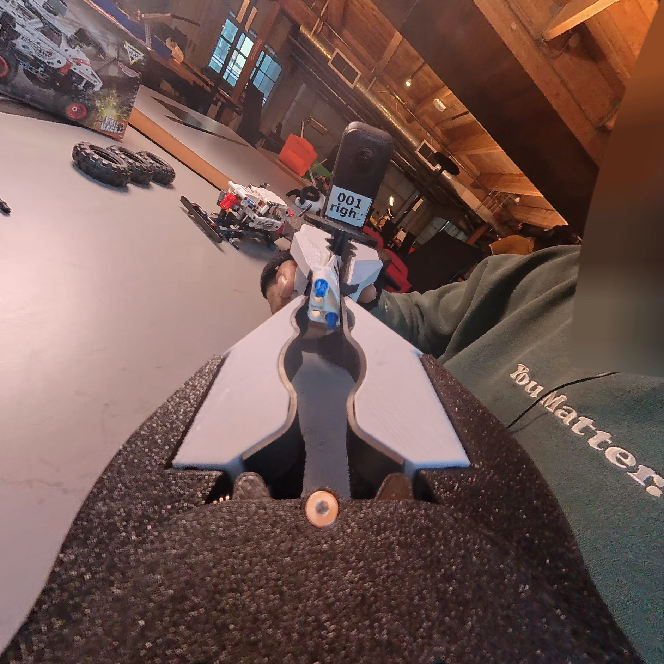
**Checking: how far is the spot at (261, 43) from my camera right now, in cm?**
About 439.4 cm

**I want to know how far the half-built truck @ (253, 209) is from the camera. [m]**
About 0.454 m

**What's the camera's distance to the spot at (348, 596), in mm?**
About 43 mm

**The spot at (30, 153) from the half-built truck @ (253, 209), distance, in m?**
About 0.248 m

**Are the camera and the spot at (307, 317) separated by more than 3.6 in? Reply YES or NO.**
YES

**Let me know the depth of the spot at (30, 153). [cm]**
About 29.1 cm

